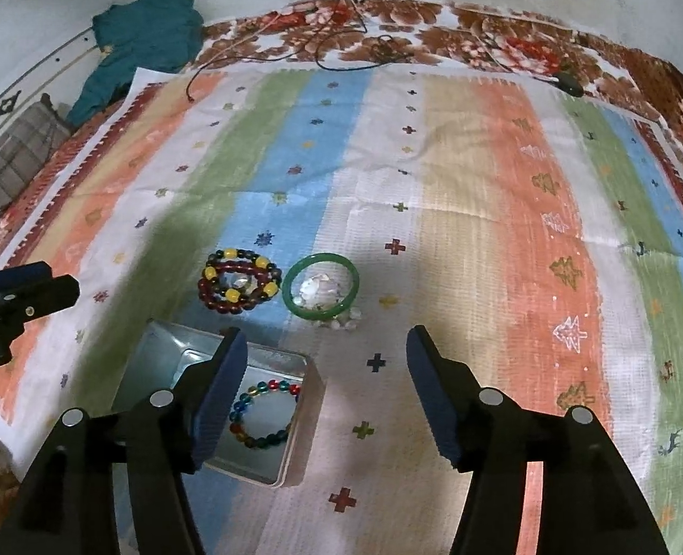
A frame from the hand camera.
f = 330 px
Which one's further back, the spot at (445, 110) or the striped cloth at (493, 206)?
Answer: I think the spot at (445, 110).
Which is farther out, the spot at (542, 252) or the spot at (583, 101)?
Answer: The spot at (583, 101) is farther.
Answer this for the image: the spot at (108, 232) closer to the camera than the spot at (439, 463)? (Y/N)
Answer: N
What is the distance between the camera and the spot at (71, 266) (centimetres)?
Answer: It's about 35.6 centimeters away.
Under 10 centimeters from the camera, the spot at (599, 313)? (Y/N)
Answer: N
